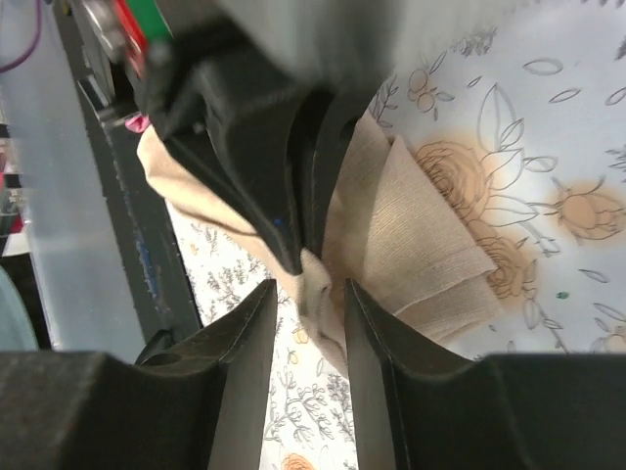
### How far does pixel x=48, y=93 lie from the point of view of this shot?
21.4 in

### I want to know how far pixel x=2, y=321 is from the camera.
35.1 in

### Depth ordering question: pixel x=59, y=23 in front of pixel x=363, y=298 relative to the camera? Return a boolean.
False

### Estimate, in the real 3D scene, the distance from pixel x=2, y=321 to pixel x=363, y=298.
42.8 in

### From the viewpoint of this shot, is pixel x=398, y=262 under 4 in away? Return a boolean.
False

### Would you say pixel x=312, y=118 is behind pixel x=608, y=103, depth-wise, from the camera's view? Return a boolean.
False

